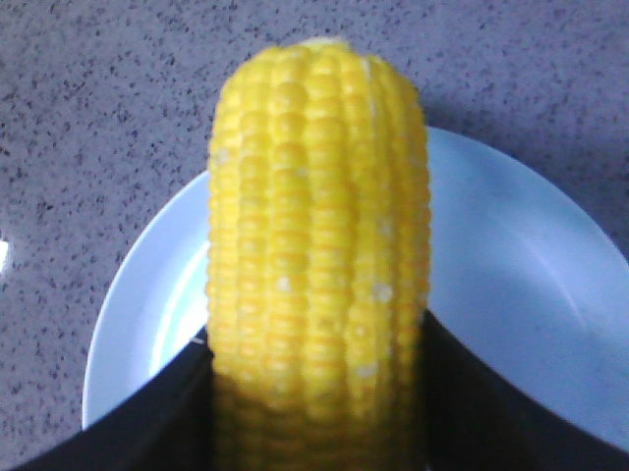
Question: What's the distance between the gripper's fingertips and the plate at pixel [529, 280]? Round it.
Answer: 3 inches

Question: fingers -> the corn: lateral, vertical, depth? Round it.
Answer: Left by 0 inches; up by 1 inch; back by 1 inch

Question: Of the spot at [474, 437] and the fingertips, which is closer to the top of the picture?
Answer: The fingertips

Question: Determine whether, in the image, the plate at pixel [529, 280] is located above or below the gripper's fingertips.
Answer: Above

